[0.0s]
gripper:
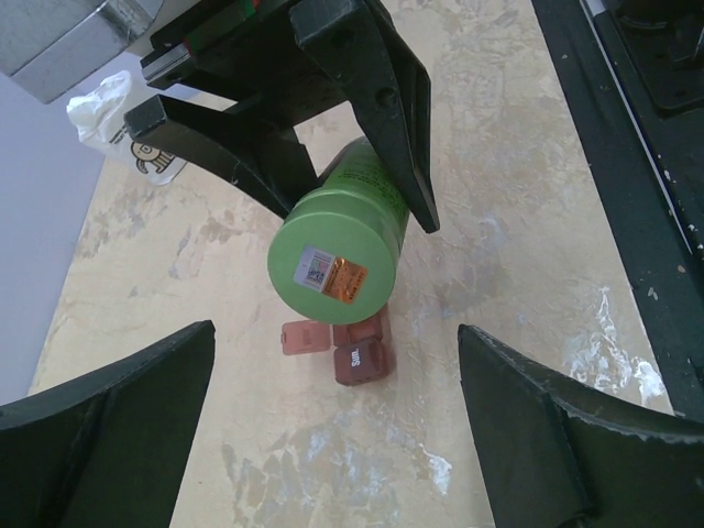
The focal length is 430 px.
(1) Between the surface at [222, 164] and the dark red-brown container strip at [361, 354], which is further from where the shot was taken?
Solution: My answer is the dark red-brown container strip at [361, 354].
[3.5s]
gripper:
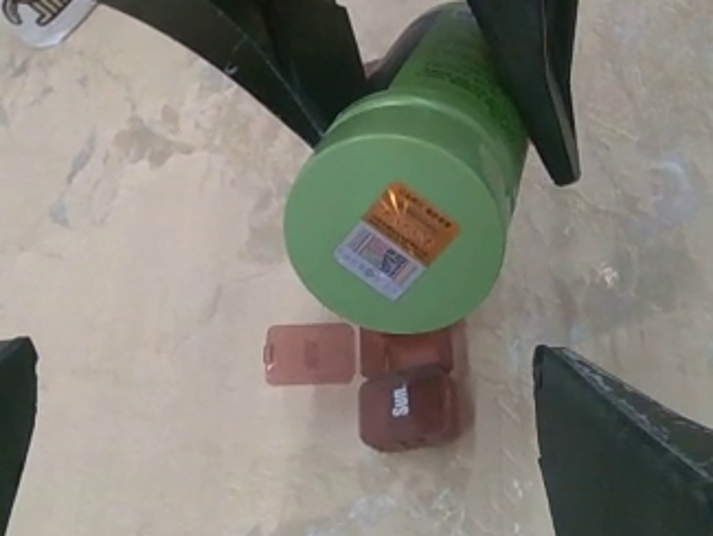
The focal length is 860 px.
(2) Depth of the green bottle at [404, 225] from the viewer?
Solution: Maybe 18.5 cm.
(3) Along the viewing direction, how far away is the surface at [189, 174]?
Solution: Depth: 50.4 cm.
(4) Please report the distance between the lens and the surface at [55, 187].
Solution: Roughly 56.2 cm.
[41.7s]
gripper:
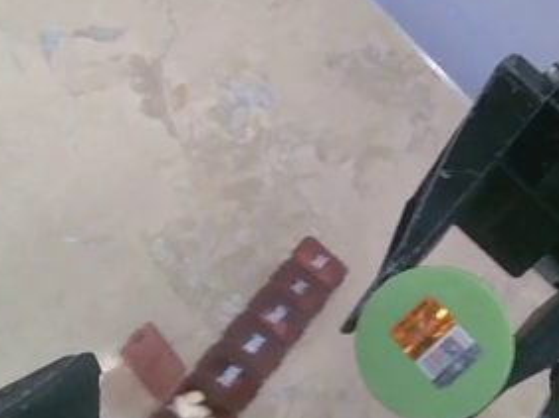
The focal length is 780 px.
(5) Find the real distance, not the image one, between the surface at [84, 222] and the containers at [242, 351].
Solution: That's roughly 13.0 cm.
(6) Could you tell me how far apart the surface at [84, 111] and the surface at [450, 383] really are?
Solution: It comes to 38.7 cm.
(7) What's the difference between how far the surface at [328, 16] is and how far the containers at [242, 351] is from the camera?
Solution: Close to 25.3 cm.
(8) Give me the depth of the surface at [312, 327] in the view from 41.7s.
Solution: It's about 53.6 cm away.
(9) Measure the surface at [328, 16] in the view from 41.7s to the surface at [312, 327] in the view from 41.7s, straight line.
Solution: My estimate is 32.6 cm.
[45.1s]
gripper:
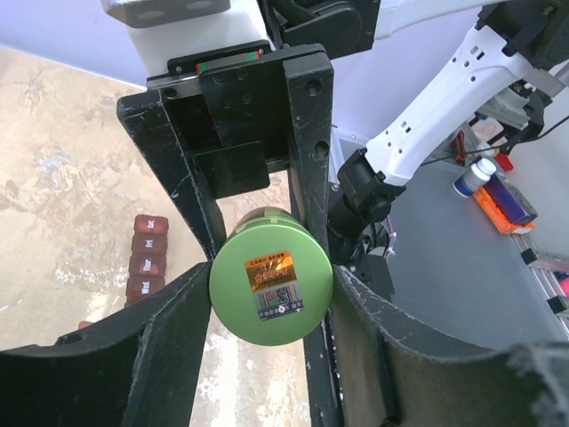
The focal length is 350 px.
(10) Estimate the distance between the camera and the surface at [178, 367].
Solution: Approximately 10.0 cm.
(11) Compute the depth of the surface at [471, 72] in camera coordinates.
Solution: Somewhere near 37.2 cm.
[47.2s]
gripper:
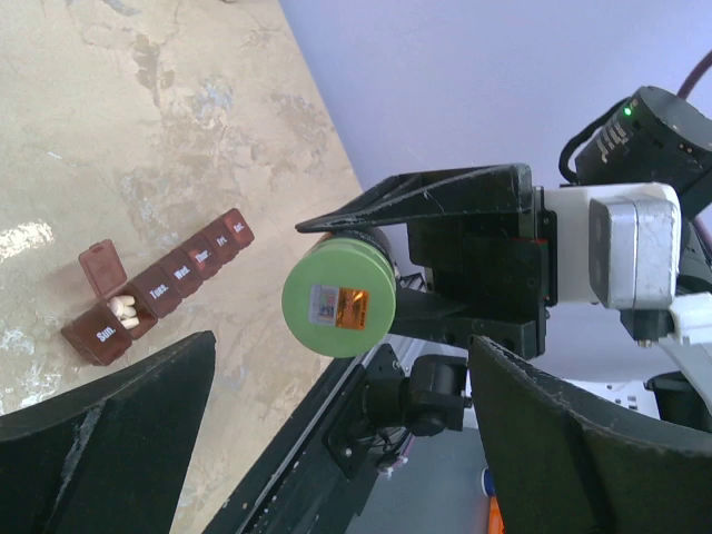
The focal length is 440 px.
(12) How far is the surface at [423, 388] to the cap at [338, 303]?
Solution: Approximately 34.9 cm.
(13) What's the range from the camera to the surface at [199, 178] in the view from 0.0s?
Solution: About 57.3 cm.
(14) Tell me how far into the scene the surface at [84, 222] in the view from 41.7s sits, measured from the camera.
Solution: Roughly 50.4 cm.
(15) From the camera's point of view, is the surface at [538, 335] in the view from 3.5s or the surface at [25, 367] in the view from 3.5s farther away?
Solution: The surface at [538, 335] in the view from 3.5s, I'd say.
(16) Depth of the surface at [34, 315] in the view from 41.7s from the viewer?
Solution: I'd say 45.7 cm.
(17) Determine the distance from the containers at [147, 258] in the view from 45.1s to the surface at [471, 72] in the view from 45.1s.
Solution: approx 41.7 cm
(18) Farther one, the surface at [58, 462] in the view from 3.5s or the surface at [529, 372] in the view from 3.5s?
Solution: The surface at [58, 462] in the view from 3.5s sits farther back.
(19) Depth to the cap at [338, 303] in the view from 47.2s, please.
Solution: 18.5 cm or so.
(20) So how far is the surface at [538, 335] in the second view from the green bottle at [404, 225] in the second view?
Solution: Approximately 19.2 cm.
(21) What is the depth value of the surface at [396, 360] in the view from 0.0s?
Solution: It's about 33.1 cm away.
